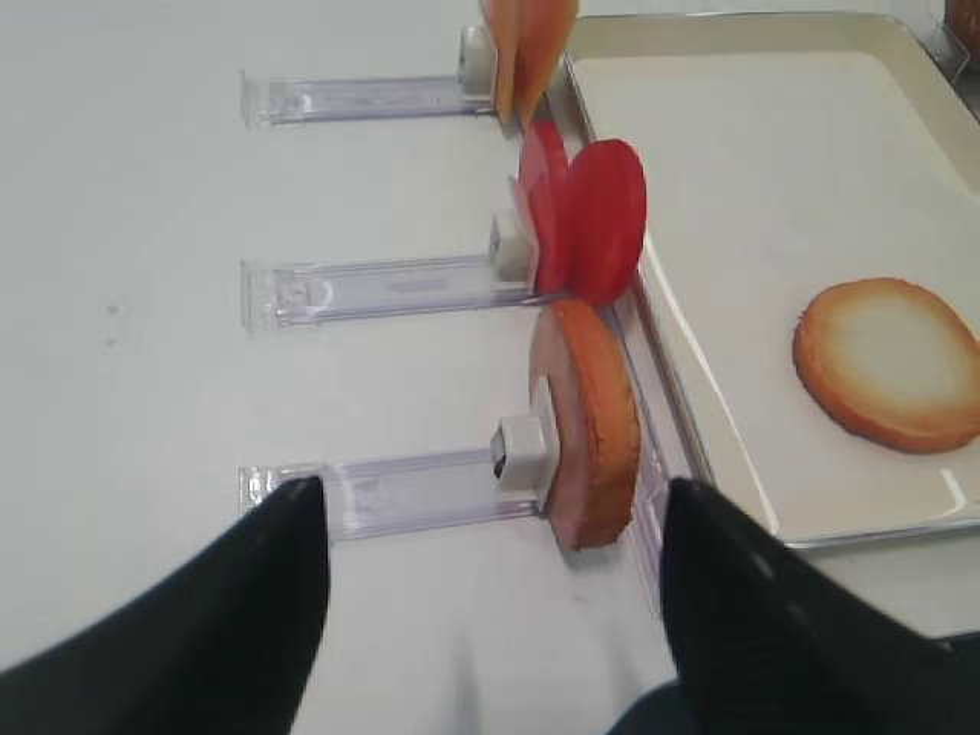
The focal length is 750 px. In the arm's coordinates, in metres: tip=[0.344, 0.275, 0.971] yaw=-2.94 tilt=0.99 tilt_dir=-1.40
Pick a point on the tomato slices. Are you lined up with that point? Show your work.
Tomato slices: pixel (582, 216)
Going straight down, the gripper lands at: (468, 716)
Error right in the picture ≈ 0.050 m
Error up in the picture ≈ 0.200 m
Picture right, in the arm's axes = (cos(yaw), sin(yaw)) = (cos(-2.94), sin(-2.94)) = (-0.980, -0.200)
Picture up, in the arm's axes = (-sin(yaw), cos(yaw)) = (0.200, -0.980)
Move = error right × picture right + error up × picture up = 0.050 × (-0.980, -0.200) + 0.200 × (0.200, -0.980) = (-0.009, -0.206) m
Target = tip + move = (0.344, 0.275) + (-0.009, -0.206) = (0.335, 0.069) m
Distance to move = √((-0.009)² + (-0.206)²) = 0.206 m
Lined up (within 0.02 m)? 0.206 ≥ 0.02, so no
